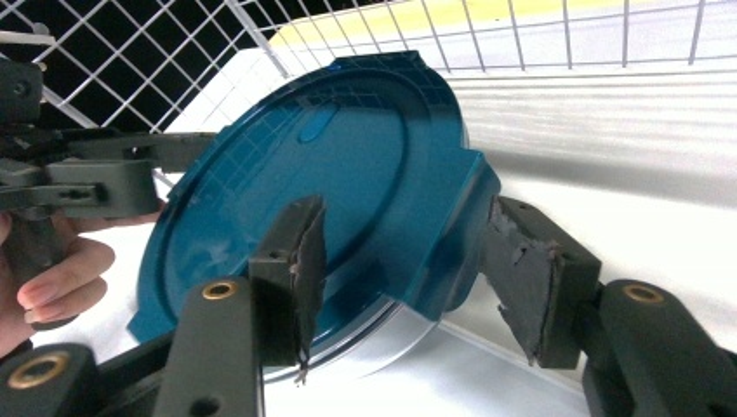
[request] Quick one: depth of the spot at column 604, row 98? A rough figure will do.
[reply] 19 centimetres
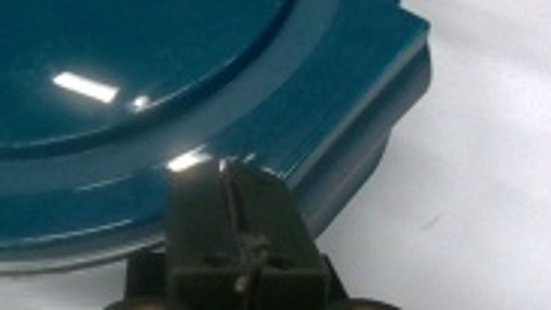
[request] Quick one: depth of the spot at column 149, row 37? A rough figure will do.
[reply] 13 centimetres
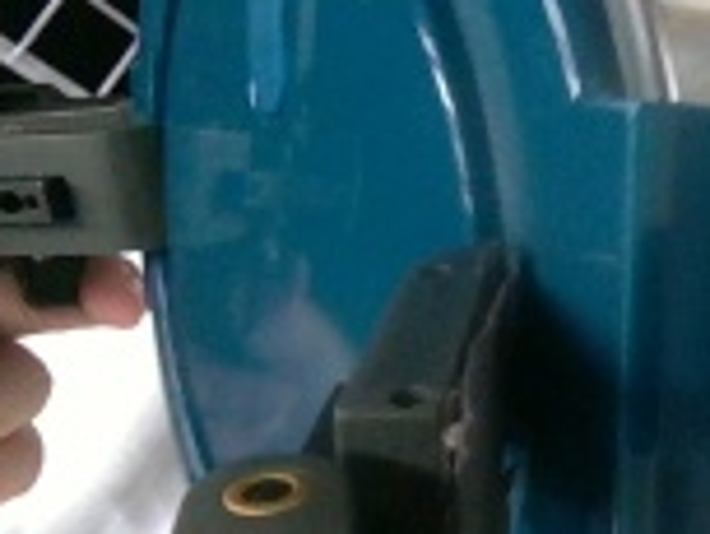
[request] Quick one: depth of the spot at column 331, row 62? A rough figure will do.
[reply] 14 centimetres
